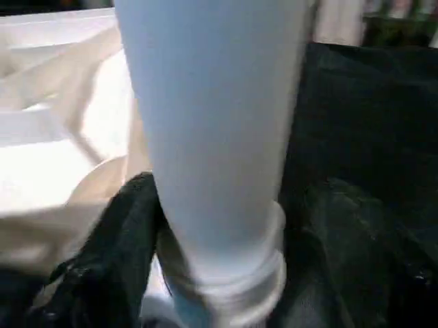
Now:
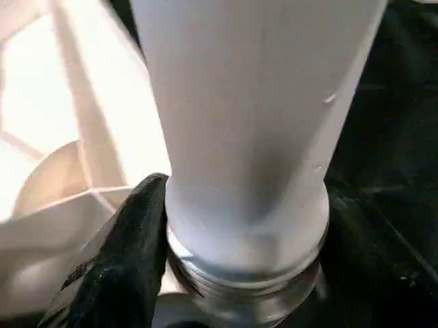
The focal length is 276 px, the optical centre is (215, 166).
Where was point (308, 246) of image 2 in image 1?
[231, 290]
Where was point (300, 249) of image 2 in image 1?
[223, 291]
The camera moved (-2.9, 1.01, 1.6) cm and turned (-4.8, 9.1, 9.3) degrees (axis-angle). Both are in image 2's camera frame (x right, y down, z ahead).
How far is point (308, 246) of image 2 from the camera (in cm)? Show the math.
Same point in image 1: (231, 290)
Lens distortion: small
Without the rotation = (231, 290) rotated by (4.8, -9.1, -9.3) degrees = (205, 262)
Shift in x = 205 − 308 = -103 px
Pixels from centre = 205 − 215 = -10 px
Depth = (focal length × move right − pixels from centre × move ahead) / shift = (276 × (-2.9) − (-10) × 1.6) / (-103) = (-800.4 − (-16)) / (-103) = -784.4 / (-103) = 7.6 cm
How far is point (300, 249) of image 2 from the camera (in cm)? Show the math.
Same point in image 1: (223, 291)
Lens distortion: small
Without the rotation = (223, 291) rotated by (4.8, -9.1, -9.3) degrees = (197, 265)
Shift in x = 197 − 300 = -103 px
Pixels from centre = 197 − 215 = -18 px
Depth = (focal length × move right − pixels from centre × move ahead) / shift = (276 × (-2.9) − (-18) × 1.6) / (-103) = (-800.4 − (-28.8)) / (-103) = -771.6 / (-103) = 7.5 cm
